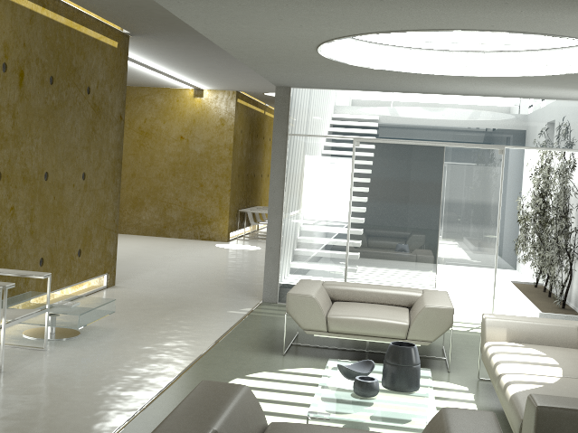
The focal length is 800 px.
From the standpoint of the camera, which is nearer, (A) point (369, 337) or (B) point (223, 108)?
(A) point (369, 337)

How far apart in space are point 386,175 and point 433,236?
92 cm

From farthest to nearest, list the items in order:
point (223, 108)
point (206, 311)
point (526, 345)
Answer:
1. point (223, 108)
2. point (206, 311)
3. point (526, 345)

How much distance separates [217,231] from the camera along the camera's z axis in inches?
687

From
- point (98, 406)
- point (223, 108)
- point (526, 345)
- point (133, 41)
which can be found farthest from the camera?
point (223, 108)

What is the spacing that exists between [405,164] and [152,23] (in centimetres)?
346

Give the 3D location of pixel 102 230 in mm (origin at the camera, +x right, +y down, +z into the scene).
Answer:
(-2335, 169, 9995)

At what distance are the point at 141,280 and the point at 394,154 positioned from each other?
399cm

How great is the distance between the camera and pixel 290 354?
7343 mm

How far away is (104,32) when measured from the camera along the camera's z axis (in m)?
9.54

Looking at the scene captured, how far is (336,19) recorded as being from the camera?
5.31m

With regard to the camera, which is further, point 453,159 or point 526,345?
point 453,159

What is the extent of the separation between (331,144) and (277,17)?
457cm

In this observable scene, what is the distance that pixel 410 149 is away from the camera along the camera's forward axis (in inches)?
382

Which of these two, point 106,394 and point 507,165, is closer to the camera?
point 106,394

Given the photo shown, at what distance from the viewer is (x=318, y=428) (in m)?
3.97

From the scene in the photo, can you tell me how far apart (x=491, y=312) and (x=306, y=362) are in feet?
11.2

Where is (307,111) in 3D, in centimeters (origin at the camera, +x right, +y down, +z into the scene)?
(23, -130, 989)

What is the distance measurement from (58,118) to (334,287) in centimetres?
342

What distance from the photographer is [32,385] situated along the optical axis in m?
5.82

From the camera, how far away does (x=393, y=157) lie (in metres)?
9.74

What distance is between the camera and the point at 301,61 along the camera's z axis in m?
7.53

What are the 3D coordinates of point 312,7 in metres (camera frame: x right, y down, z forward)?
(0.15, -1.30, 4.97)
